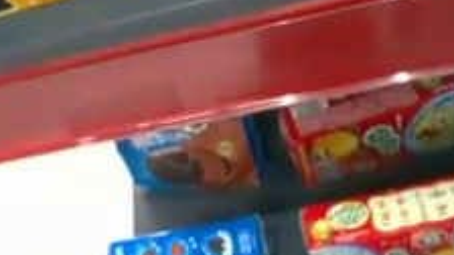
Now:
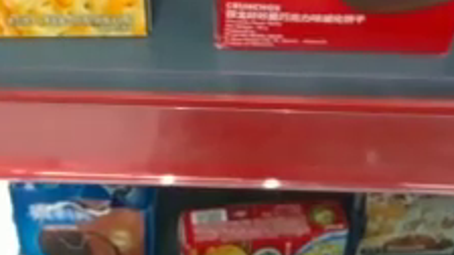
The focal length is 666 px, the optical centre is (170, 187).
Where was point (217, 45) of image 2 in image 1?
out of view
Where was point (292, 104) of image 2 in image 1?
[340, 1]
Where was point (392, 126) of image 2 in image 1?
out of view
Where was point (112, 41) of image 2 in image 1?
out of view
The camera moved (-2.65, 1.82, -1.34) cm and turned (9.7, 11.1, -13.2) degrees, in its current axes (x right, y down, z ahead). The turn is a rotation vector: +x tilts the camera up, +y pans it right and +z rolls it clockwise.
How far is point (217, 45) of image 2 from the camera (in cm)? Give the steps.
In image 1: out of view, so can't triangulate
Depth by eye ≈ 27.5 cm
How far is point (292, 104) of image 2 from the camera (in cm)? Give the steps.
In image 1: (340, 1)
Lens distortion: small
Without the rotation = (340, 1) rotated by (-9.7, -11.1, 13.2) degrees = (228, 148)
Shift in x = 228 - 292 = -64 px
Pixels from centre = 228 - 170 = 58 px
Depth = (focal length · move right - pixels from centre · move ahead) / shift = (666 · (-2.65) - 58 · (-1.34)) / (-64) = (-1764.9 - (-77.72)) / (-64) = -1687.18 / (-64) = 26.4 cm
